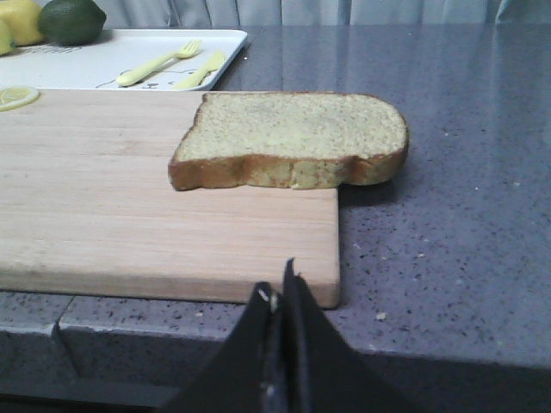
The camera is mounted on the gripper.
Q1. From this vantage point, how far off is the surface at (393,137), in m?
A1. 0.261 m

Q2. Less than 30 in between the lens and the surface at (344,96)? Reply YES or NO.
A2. YES

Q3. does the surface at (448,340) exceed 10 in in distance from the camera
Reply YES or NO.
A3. NO

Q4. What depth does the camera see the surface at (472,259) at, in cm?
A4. 21.3 cm

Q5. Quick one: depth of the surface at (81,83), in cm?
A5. 45.7 cm

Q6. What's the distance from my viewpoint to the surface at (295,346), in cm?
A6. 8.2 cm

